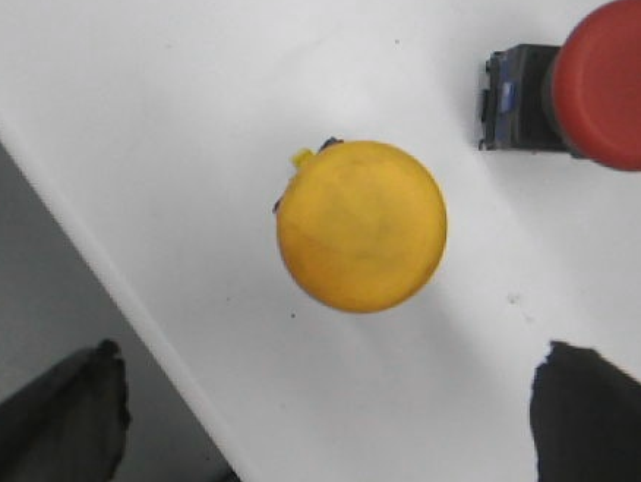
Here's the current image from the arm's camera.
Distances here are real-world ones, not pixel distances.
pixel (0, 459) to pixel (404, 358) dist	16.7 cm
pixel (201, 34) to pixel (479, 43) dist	8.8 cm
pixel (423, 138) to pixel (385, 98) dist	1.8 cm
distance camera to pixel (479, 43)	22.9 cm
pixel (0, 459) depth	8.5 cm
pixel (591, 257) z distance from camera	23.7 cm
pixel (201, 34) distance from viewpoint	22.5 cm
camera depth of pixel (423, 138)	23.1 cm
